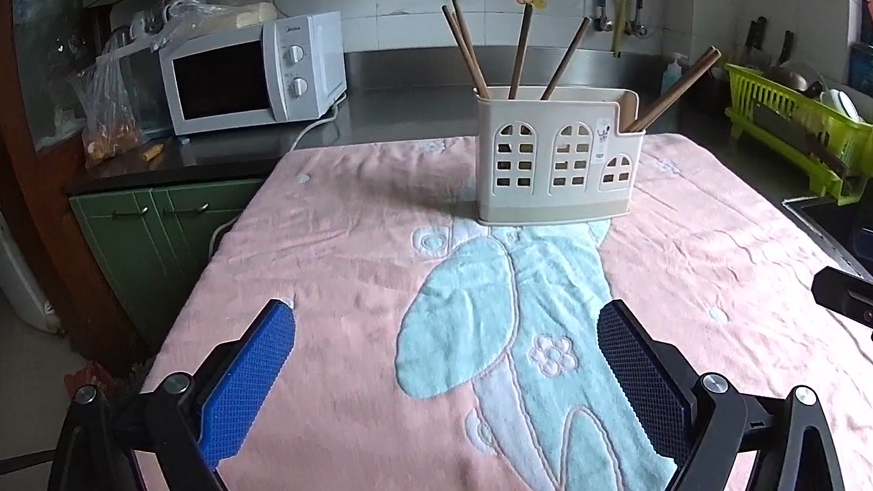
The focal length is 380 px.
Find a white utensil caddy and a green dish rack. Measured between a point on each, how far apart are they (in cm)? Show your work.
White utensil caddy: pixel (556, 161), depth ≈ 38.4 cm
Green dish rack: pixel (752, 87), depth ≈ 64.5 cm
Difference in the image plane ≈ 65.0 cm
Depth difference = 64.5 - 38.4 = 26.1 cm
Distance = √(difference in the image plane² + depth difference²) = √(65.0² + 26.1²) = 70.0 cm
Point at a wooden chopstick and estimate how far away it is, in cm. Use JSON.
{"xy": [454, 25], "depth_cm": 34.9}
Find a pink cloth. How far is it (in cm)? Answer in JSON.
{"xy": [366, 486], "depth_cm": 17.4}
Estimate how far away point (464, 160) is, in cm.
57.7
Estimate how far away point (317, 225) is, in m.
0.425
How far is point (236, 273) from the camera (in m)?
0.345
